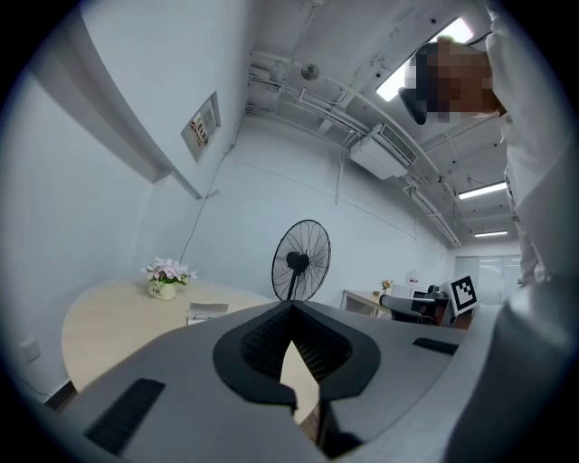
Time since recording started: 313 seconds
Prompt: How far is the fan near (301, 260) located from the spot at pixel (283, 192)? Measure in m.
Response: about 1.10 m

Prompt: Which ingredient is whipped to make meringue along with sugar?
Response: Egg whites

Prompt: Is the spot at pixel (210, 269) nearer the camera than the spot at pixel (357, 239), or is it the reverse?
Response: the spot at pixel (210, 269)

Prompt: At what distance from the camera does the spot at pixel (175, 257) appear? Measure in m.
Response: about 1.21 m

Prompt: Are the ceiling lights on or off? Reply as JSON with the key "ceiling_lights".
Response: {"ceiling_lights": "on"}

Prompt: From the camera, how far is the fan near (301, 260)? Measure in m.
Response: about 1.23 m

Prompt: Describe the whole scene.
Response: This is a wide-angle view of a white-walled indoor room with pipes, bright strip lights and an air conditioning unit overhead. A light wood table stands on the left, a black fan is near the middle, and more furniture is further back. A person in a white top is at the right edge, and a grey and black gripper fills the lower part of the view.

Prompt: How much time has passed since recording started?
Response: 313 seconds

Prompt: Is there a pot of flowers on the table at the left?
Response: Yes, a pot of pink and white flowers sits on it.

